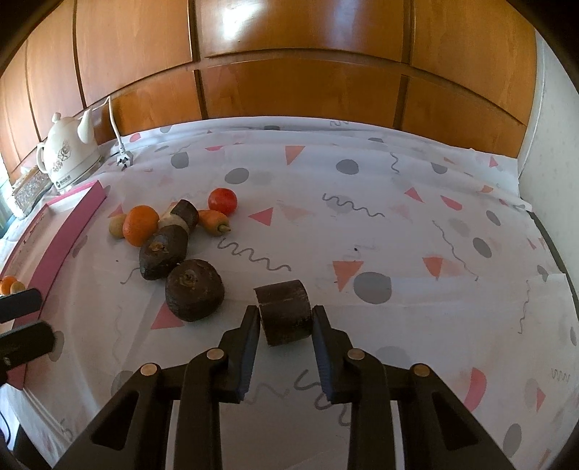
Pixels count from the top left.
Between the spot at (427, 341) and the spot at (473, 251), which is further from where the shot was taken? the spot at (473, 251)
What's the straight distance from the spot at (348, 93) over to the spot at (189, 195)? 332 millimeters
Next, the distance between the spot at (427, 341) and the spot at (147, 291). 213 millimeters
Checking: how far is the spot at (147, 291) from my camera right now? 151 millimeters
